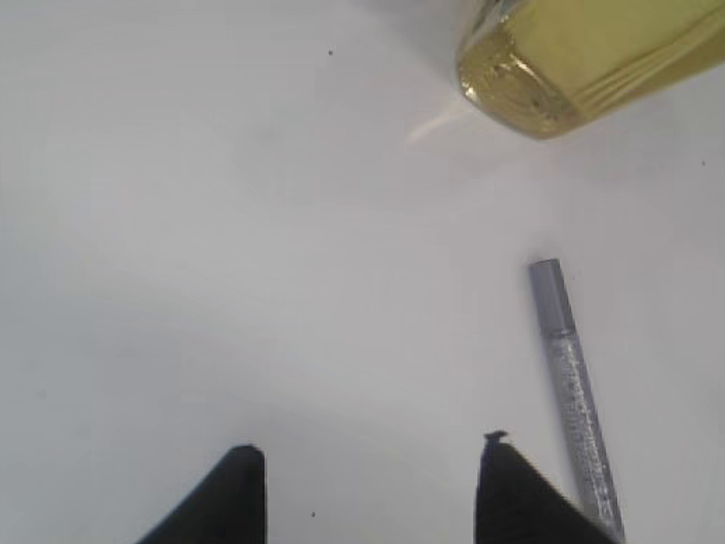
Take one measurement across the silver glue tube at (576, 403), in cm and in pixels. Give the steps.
Real size ~ 1.5 cm
Opposite edges: (557, 408), (593, 400)
Apparent size = sqrt((593 - 557)**2 + (408 - 400)**2) = 37 px
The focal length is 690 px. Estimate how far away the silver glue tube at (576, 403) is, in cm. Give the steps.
Distance = focal length * real size / apparent size = 690 * 1.5 / 37 = 28.0 cm
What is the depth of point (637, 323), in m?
0.306
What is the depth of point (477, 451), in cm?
28.8
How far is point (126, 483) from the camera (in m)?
0.254
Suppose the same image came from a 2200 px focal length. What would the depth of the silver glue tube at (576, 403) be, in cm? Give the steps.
Distance = focal length * real size / apparent size = 2200 * 1.5 / 37 = 89.2 cm
